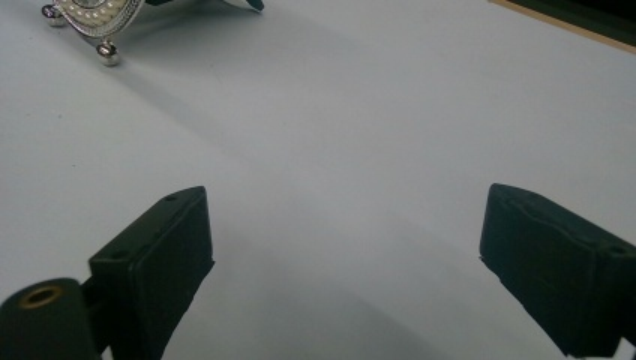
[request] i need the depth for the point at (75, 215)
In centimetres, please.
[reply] 12.8 cm
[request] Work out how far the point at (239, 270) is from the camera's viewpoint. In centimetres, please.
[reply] 12.5 cm
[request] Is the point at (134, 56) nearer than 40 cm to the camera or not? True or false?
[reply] true
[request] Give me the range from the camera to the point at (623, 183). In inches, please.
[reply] 7.8 in
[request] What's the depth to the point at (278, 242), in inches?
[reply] 5.3 in
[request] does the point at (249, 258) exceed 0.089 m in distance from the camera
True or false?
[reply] true
